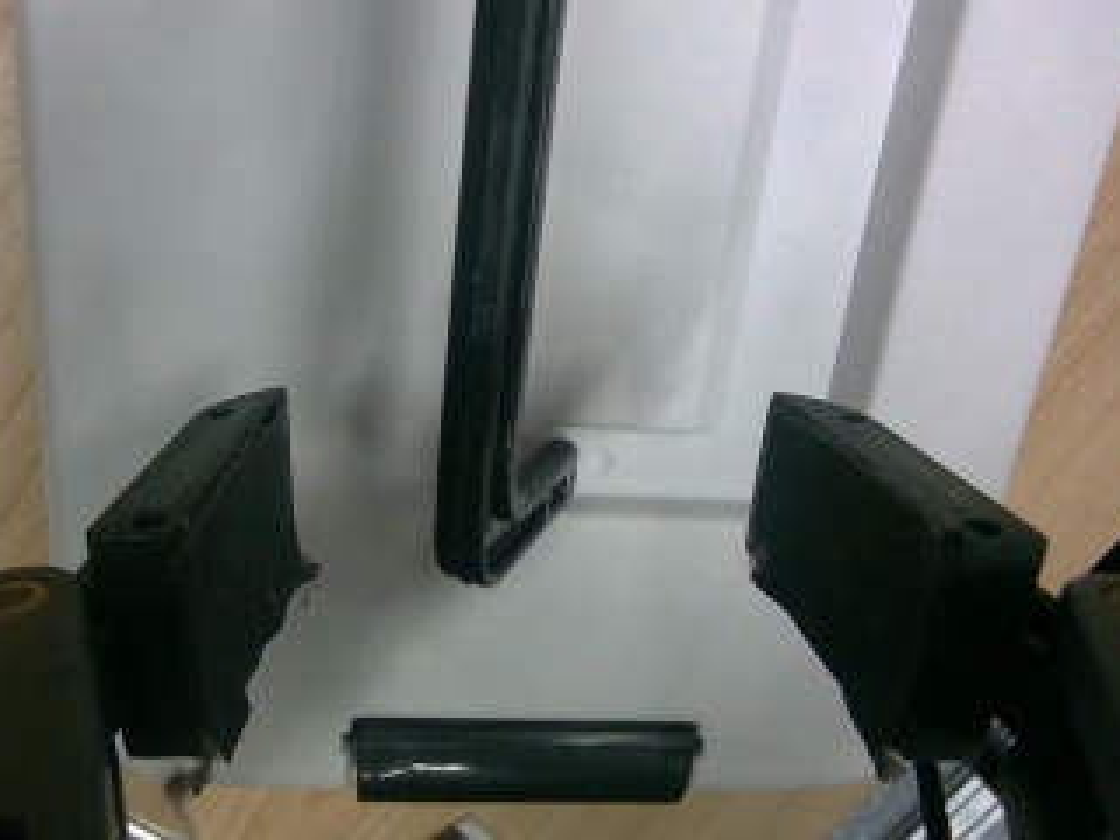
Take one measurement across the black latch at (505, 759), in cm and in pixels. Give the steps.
True span ~ 7.0 cm
Edge pixels: (351, 759), (694, 759)
Span in pixels = 694 - 351 = 343 px
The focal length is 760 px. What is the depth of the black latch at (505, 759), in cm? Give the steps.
Depth = focal length * true span / span in pixels = 760 * 7.0 / 343 = 15.5 cm
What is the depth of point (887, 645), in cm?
7.6
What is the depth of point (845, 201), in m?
0.134
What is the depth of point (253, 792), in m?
0.180
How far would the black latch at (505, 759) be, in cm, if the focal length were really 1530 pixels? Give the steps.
Depth = focal length * true span / span in pixels = 1530 * 7.0 / 343 = 31.2 cm
